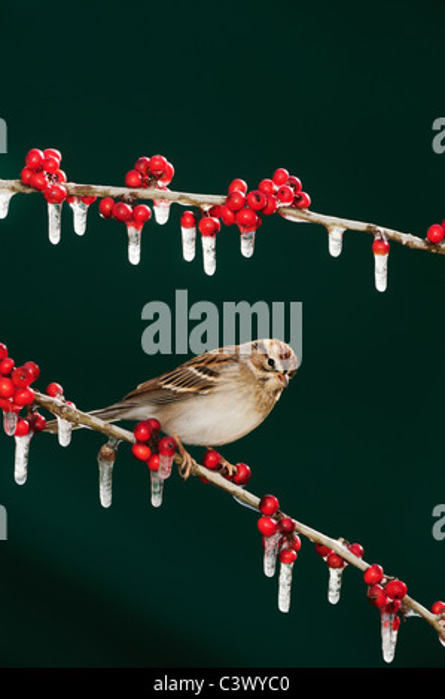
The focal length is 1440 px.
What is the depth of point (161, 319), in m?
0.774
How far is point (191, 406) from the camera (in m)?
0.756
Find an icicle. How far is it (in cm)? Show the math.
Location: (106, 472)
Edges: (103, 506), (110, 439)
Size in the image = sqrt((110 - 103)^2 + (506 - 439)^2) = 67 px
Actual size ≈ 3.2 cm
Distance from the camera = focal length * actual size / size in the image = 1440 * 3.2 / 67 = 68.8 cm
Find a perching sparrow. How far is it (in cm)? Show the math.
Location: (210, 393)
Edges: (46, 429), (296, 366)
Size in the image = sqrt((296 - 46)^2 + (429 - 366)^2) = 258 px
Actual size ≈ 13.5 cm
Distance from the camera = focal length * actual size / size in the image = 1440 * 13.5 / 258 = 75.3 cm
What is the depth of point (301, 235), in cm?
91.1
